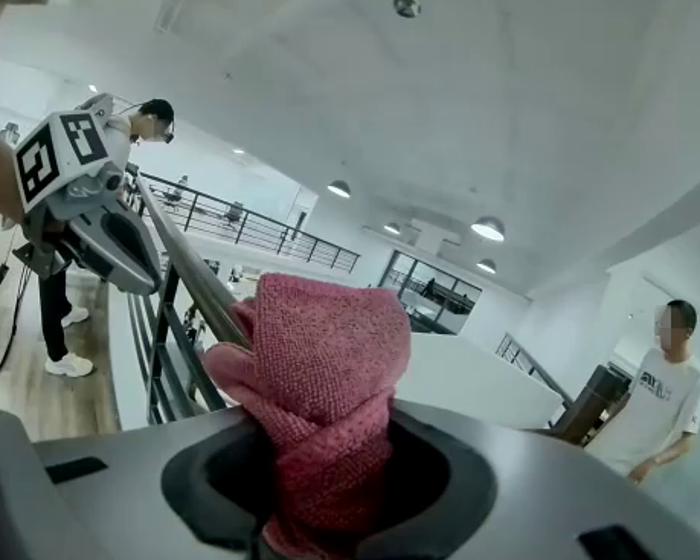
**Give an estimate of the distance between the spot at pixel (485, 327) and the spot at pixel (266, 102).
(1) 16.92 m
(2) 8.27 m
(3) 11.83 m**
2

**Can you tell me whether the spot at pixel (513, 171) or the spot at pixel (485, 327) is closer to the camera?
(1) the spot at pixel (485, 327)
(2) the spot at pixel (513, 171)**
2

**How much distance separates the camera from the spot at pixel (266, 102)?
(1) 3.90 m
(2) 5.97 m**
1

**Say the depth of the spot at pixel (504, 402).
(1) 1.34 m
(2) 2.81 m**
1

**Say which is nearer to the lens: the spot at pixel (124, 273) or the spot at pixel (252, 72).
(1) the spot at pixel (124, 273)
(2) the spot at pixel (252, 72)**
1

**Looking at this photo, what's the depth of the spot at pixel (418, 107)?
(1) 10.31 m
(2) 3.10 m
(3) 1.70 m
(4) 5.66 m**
2

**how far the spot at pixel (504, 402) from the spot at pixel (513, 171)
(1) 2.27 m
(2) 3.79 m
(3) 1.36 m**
2

